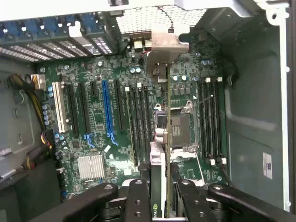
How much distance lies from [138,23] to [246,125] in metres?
0.211

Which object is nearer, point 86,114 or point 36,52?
point 36,52

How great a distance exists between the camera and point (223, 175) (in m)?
0.336

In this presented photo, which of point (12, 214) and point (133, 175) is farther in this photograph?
point (133, 175)

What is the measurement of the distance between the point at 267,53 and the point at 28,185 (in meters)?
0.333

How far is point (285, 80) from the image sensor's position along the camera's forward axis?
17.4cm

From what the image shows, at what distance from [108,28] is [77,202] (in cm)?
19.5

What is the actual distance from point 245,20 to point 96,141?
0.921 feet

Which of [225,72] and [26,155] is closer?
[26,155]

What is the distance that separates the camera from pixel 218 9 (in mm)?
201

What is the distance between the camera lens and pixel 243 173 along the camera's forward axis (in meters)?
0.284

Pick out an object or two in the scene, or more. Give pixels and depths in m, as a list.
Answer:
- motherboard (106,116): 0.315 m

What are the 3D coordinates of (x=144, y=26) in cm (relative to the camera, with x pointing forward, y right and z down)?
(25.3, -0.5, -12.1)

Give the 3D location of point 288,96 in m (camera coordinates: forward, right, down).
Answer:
(0.175, 0.137, -0.016)

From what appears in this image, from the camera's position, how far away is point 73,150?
0.329m

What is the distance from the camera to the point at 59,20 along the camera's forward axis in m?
0.198

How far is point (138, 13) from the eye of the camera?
8.38 inches

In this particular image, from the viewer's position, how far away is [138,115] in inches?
12.72
